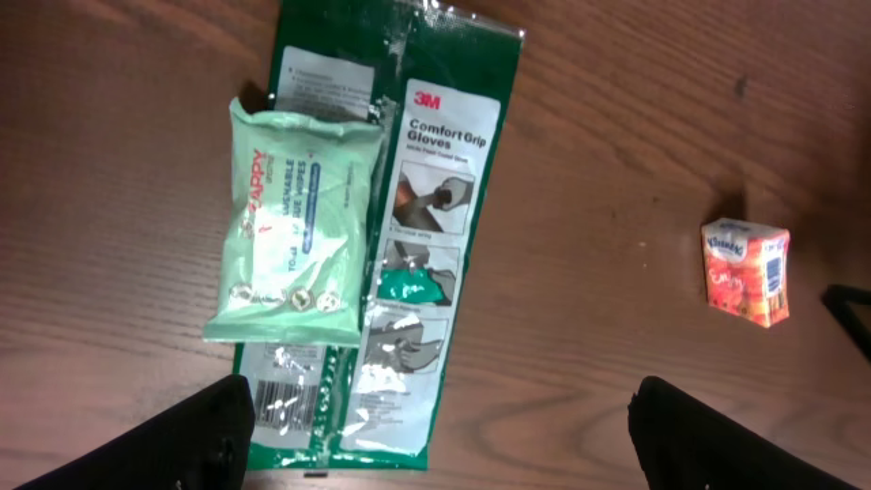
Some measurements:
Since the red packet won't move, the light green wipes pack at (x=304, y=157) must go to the right in the image to meet it.
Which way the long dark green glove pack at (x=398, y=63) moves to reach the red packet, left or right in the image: right.
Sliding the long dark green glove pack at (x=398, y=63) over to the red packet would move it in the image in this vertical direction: down.
